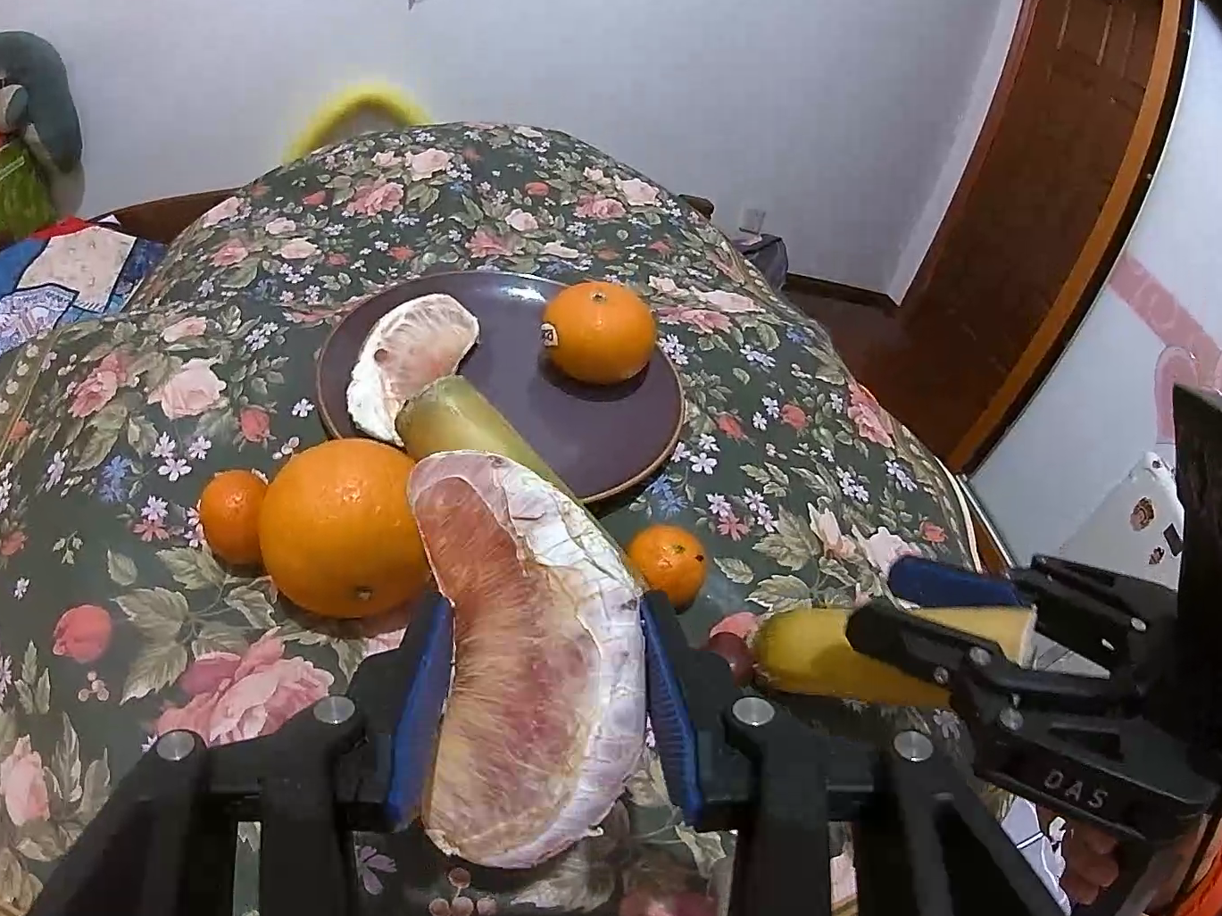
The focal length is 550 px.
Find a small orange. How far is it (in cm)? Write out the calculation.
Location: (667, 554)
Edge pixels: (640, 530), (699, 589)
Apparent span = sqrt((699 - 640)^2 + (589 - 530)^2) = 83 px
Real span ≈ 3.3 cm
Distance = focal length * real span / apparent span = 550 * 3.3 / 83 = 21.9 cm
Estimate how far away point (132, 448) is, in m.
0.211
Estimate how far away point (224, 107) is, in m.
1.021
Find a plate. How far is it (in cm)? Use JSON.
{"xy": [602, 437], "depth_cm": 27.8}
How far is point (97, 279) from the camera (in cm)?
61.4
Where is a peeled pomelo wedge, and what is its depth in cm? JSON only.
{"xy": [543, 728], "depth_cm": 10.0}
